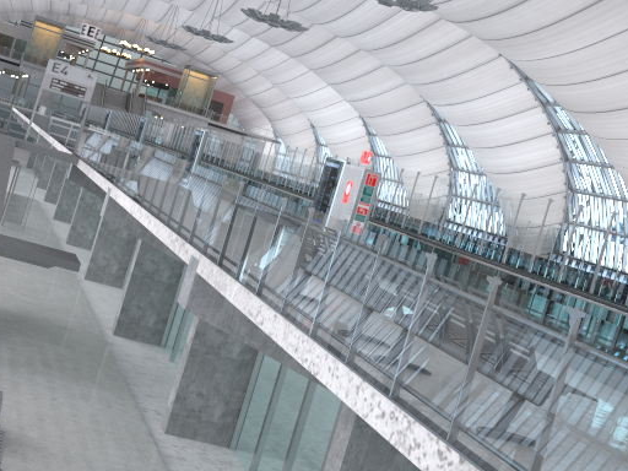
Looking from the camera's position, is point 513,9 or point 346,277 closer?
point 346,277

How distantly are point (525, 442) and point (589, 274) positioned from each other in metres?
11.5

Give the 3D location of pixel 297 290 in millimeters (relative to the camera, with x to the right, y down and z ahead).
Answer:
(-157, 504, 10228)

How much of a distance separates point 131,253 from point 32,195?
405 inches

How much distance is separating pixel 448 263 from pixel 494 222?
1312 cm

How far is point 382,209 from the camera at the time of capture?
2565cm

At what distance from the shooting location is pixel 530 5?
4991 cm

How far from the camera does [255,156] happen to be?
37.7 metres

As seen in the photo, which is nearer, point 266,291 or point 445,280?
point 445,280

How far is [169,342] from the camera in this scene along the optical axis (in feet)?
111

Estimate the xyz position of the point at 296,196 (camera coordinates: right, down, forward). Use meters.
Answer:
(-0.44, -0.96, 26.98)

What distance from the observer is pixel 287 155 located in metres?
34.1

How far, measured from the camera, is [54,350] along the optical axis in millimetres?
29221

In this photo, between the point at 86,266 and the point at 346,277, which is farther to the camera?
the point at 86,266

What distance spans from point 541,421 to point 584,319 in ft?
1.98

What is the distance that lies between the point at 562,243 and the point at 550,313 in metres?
12.2

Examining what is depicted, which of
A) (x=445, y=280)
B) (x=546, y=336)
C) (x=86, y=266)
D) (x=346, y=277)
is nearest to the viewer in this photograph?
(x=546, y=336)

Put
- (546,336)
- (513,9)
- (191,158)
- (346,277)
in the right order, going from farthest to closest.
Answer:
(513,9)
(191,158)
(346,277)
(546,336)

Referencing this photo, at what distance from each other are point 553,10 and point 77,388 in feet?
106

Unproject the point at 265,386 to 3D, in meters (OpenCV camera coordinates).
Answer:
(-1.07, 3.30, 24.19)

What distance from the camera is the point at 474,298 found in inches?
275

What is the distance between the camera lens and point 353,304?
29.0 feet

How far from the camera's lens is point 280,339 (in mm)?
10364
